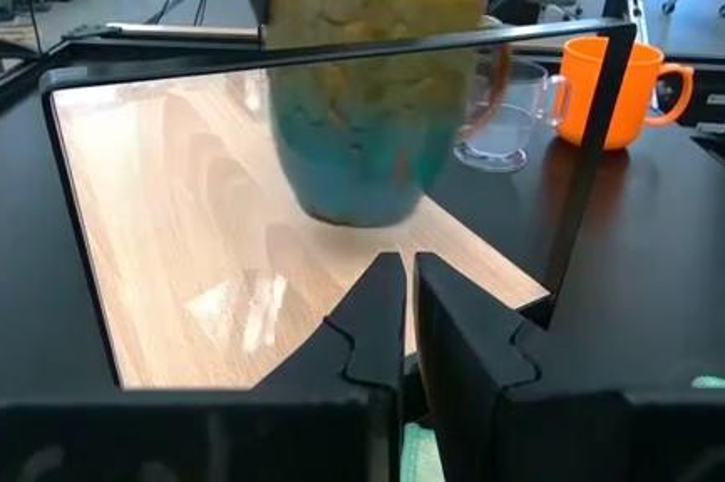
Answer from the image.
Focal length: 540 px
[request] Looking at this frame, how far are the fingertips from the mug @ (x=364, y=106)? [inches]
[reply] The distance from the fingertips to the mug @ (x=364, y=106) is 4.7 inches.
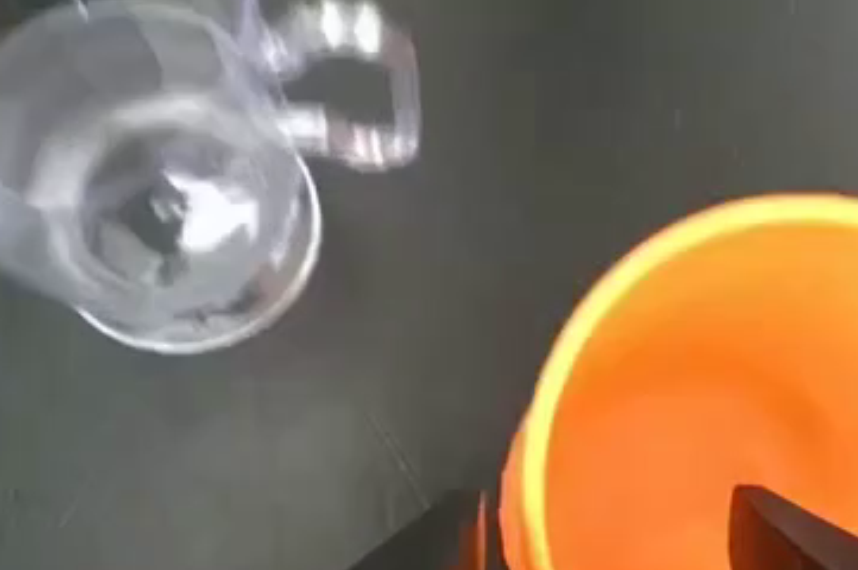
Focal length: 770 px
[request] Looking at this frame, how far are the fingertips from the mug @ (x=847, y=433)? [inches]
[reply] The distance from the fingertips to the mug @ (x=847, y=433) is 2.9 inches.
